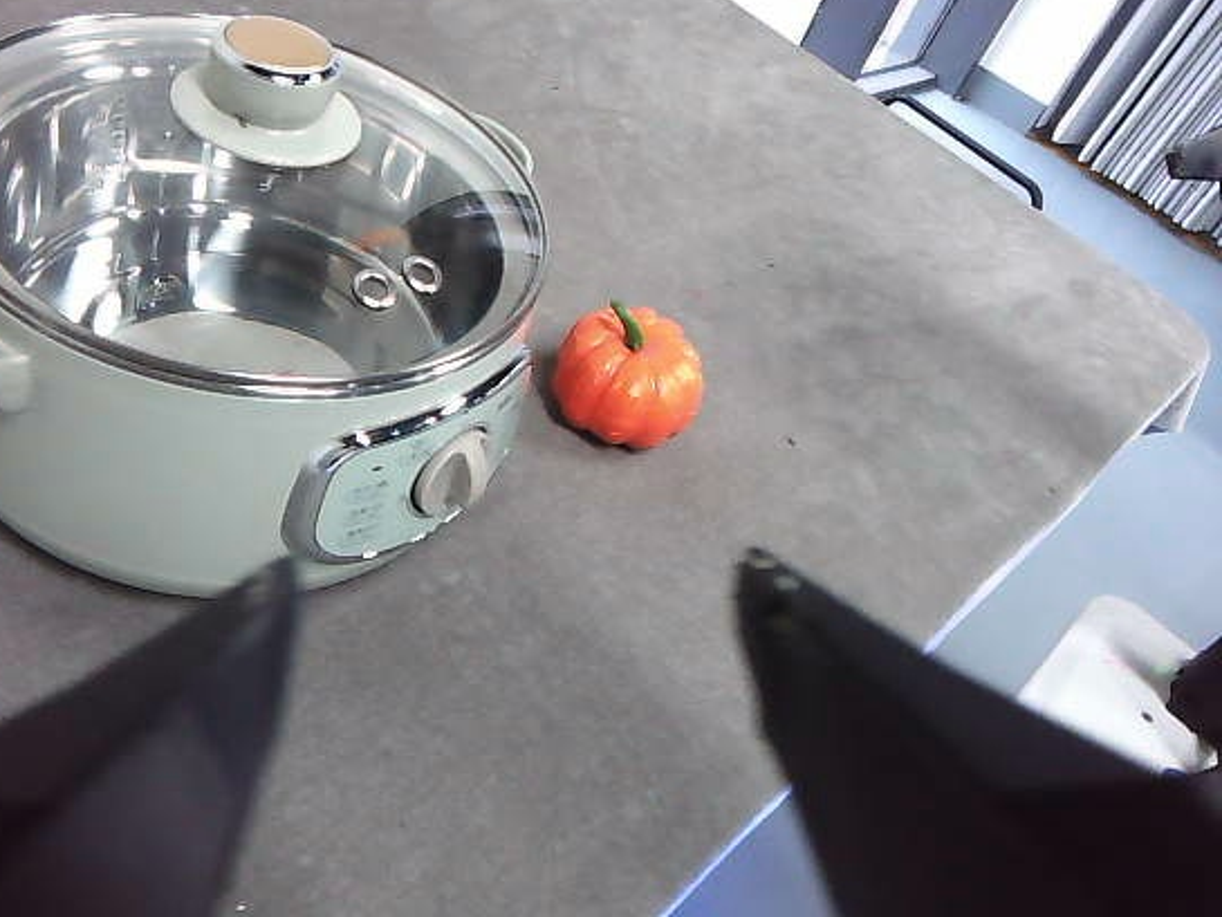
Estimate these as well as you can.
Input: Camera-to-pumpkin range?
Output: Roughly 525 millimeters
Input: Say how far the lid @ [218, 200] is from the pot @ [223, 265].
Output: Roughly 38 millimeters
Input: How wide is the pumpkin, for grasping purposes?
Output: Roughly 78 millimeters
